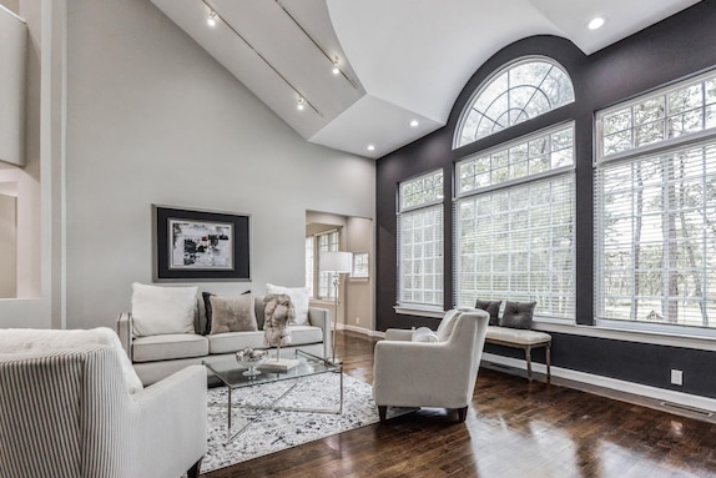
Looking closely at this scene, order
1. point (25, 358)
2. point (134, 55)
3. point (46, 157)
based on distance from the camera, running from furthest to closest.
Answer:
point (134, 55), point (46, 157), point (25, 358)

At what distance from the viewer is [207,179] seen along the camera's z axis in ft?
17.2

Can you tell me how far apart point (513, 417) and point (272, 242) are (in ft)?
13.3

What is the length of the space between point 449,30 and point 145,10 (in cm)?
392

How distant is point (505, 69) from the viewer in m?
4.82

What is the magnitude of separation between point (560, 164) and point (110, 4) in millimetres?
5783

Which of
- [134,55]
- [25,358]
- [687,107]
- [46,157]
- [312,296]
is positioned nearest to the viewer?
[25,358]

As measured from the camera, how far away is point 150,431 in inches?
63.3

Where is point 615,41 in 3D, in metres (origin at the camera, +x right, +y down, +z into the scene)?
(2.59, -1.97, 3.63)

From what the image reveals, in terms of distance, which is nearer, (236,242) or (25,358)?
(25,358)

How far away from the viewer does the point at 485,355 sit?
191 inches

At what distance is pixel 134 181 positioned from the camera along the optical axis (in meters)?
4.75

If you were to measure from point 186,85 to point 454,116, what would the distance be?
380 cm

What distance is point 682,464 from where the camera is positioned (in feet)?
6.99

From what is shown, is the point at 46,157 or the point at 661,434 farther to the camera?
the point at 46,157

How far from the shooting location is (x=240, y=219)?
17.8 feet

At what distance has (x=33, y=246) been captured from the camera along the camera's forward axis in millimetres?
3956

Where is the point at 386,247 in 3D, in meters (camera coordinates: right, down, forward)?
(0.53, 0.17, 6.81)

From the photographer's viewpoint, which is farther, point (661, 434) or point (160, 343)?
point (160, 343)

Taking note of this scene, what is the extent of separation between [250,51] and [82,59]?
6.24 feet

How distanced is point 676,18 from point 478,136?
234cm

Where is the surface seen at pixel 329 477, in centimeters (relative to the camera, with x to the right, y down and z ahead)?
(-16, 136, 208)

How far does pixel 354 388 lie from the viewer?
12.0 ft
